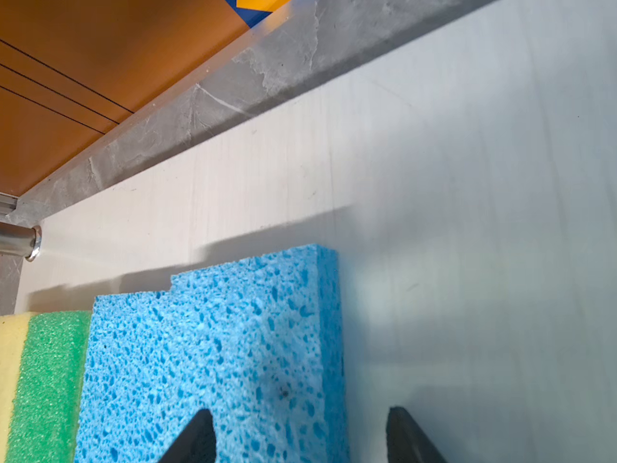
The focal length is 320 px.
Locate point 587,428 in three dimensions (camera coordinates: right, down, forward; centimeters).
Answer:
(6.5, 4.3, 7.6)

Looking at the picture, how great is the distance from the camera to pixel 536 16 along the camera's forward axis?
10.0cm

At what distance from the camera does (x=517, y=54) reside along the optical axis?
101 mm

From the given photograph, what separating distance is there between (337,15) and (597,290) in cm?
22.3

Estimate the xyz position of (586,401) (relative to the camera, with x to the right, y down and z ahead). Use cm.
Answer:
(6.5, 3.8, 7.7)

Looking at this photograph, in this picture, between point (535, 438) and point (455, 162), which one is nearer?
point (535, 438)

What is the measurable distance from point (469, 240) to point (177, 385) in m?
0.12

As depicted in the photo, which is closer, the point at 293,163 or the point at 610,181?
the point at 610,181

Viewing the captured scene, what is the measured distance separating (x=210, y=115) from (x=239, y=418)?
24.8cm

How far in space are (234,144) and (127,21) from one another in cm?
23.7

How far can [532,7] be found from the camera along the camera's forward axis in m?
0.10

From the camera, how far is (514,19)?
0.339 feet

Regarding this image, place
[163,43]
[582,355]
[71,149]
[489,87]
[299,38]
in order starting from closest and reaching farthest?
[582,355] → [489,87] → [299,38] → [163,43] → [71,149]

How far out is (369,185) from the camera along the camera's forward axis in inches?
4.68

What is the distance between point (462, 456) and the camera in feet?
0.29

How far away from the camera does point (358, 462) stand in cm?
10.2

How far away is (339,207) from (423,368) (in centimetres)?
5.9

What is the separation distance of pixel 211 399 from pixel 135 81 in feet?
1.22

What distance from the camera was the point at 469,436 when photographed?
0.286ft

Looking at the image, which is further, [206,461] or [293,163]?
[293,163]

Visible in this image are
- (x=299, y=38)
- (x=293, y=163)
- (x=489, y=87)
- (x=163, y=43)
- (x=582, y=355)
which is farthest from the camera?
(x=163, y=43)

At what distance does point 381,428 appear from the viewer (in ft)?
0.33

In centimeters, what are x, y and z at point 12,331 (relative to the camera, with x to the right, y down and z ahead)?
(-21.2, 6.7, 22.3)
